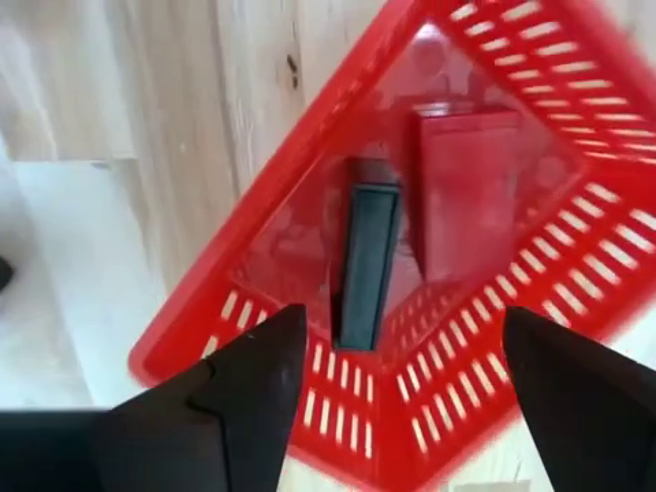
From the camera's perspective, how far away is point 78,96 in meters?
0.156

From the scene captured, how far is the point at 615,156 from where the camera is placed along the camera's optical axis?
0.139 m

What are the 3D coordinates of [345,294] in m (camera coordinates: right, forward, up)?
(0.006, 0.146, -0.016)

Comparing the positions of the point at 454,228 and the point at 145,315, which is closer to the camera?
the point at 454,228

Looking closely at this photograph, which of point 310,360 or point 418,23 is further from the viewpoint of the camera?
point 310,360

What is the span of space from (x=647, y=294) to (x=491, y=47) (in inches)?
3.48

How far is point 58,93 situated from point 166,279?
0.075 meters

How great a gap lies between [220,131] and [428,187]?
0.250 feet

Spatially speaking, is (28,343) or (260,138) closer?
(260,138)

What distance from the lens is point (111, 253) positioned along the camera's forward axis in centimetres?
18.0

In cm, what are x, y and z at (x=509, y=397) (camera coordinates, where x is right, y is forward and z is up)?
(6.1, 14.3, -5.1)

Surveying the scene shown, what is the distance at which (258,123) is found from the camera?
0.524 feet

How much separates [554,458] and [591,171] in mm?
118

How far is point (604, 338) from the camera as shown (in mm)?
127

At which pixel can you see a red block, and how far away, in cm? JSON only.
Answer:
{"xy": [465, 192], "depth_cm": 15.2}

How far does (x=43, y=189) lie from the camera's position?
17.0 centimetres

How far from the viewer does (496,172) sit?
5.88 inches

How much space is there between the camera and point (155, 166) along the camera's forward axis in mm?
166

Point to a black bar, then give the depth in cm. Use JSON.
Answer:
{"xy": [366, 267], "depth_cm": 14.2}
